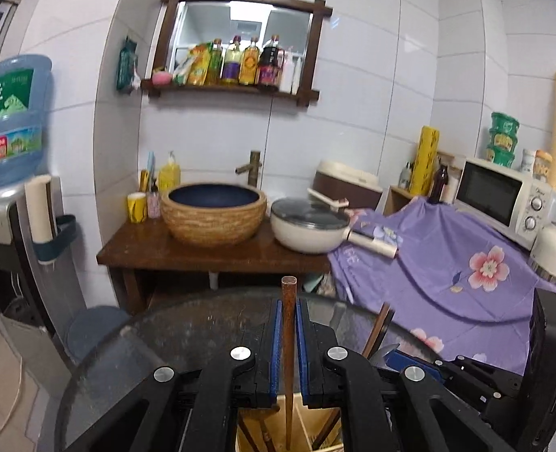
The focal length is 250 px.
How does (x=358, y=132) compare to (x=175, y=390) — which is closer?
(x=175, y=390)

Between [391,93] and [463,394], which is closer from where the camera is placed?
[463,394]

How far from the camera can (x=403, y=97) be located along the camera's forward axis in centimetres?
107.7

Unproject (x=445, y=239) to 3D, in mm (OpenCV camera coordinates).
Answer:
(658, 44, 826)

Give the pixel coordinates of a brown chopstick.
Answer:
[289, 357]

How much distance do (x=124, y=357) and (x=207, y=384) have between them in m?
0.451

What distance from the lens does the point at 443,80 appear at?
38.76 inches

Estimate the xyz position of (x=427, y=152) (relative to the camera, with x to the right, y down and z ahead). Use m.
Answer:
(0.723, -0.369, 1.021)

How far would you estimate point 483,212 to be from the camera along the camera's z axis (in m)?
0.746

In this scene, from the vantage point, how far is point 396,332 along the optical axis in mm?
516

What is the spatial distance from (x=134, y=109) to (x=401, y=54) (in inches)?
52.17

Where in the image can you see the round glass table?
[168,333]

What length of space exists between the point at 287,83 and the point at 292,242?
656 mm

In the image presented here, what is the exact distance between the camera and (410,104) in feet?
3.599

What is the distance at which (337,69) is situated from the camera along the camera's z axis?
988 millimetres

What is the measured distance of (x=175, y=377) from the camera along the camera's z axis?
6.5 cm

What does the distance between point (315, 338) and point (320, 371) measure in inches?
0.61

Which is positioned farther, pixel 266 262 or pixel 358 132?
pixel 358 132

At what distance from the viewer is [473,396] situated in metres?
0.105
